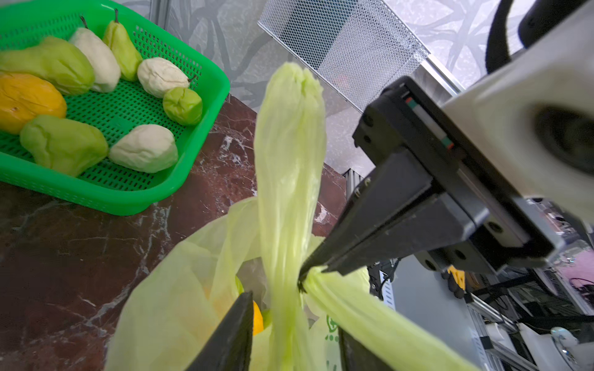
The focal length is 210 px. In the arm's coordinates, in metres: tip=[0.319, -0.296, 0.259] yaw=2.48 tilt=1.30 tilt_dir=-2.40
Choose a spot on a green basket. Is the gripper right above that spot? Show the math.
Green basket: pixel (122, 194)
Going straight down, the gripper lands at: (186, 367)
Error right in the image ≈ -0.126 m
Error up in the image ≈ 0.120 m
Image right, in the arm's axes = (cos(yaw), sin(yaw)) = (cos(2.48), sin(2.48)) = (-0.789, 0.614)
Image up, in the arm's axes = (-sin(yaw), cos(yaw)) = (-0.614, -0.789)
Move = error right * image right + error up * image up = -0.126 * (-0.789, 0.614) + 0.120 * (-0.614, -0.789) = (0.026, -0.172) m
Target = tip + move = (0.319, -0.296) + (0.026, -0.172) = (0.345, -0.468) m
Distance to move = sqrt(0.026^2 + (-0.172)^2) = 0.174 m
Lined up (within 0.02 m)? 0.174 >= 0.02, so no
